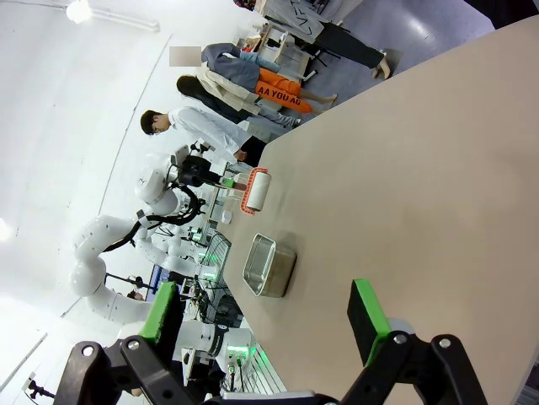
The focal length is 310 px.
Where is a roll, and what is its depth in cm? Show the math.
Pixel: (261, 185)
Opposite edges: (253, 209), (264, 173)
Apparent size = √((264 - 253)² + (209 - 173)²) = 38 px
Physical size ≈ 10.3 cm
Depth = focal length × physical size / apparent size = 310 × 10.3 / 38 = 84.0 cm
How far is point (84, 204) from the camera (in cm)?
373.5
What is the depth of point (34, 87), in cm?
322.5
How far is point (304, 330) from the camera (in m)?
0.510
